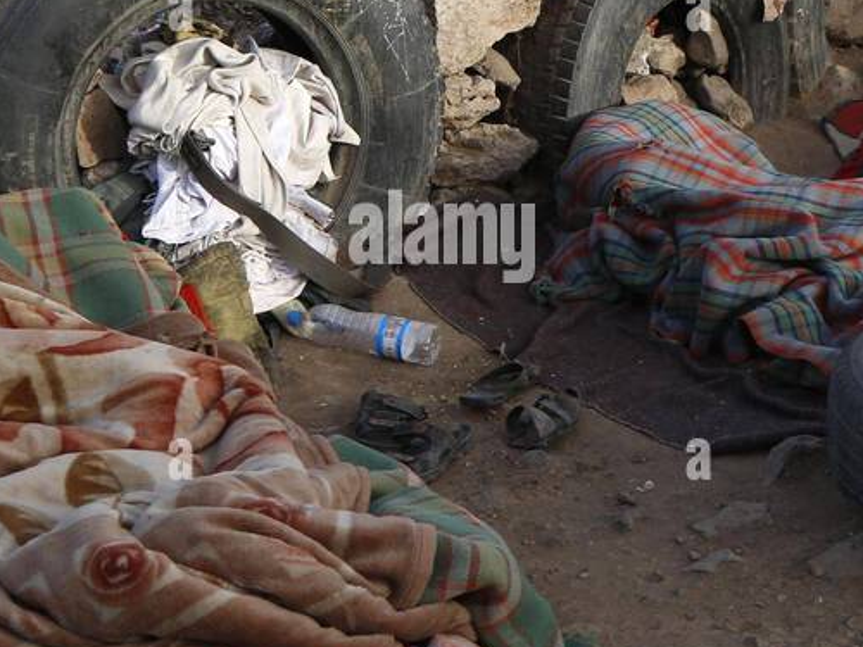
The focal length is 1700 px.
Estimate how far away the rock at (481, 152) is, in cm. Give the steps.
Endpoints: (437, 158), (539, 152)
Real size ≈ 38.1 cm
Size in pixels = sqrt((539 - 437)^2 + (158 - 152)^2) = 102 px
Distance from the camera = focal length * real size / size in pixels = 1700 * 38.1 / 102 = 635.0 cm
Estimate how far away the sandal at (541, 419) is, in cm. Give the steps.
Endpoints: (504, 419), (579, 419)
Real size ≈ 22.1 cm
Size in pixels = 579 - 504 = 75 px
Distance from the camera = focal length * real size / size in pixels = 1700 * 22.1 / 75 = 500.9 cm
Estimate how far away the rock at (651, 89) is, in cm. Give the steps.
Endpoints: (621, 95), (686, 93)
Real size ≈ 26.4 cm
Size in pixels = sqrt((686 - 621)^2 + (95 - 93)^2) = 65 px
Distance from the camera = focal length * real size / size in pixels = 1700 * 26.4 / 65 = 690.5 cm
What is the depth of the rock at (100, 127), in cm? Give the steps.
Endpoints: (98, 90), (98, 173)
Real size ≈ 26.7 cm
Size in pixels = 173 - 90 = 83 px
Distance from the camera = focal length * real size / size in pixels = 1700 * 26.7 / 83 = 546.9 cm
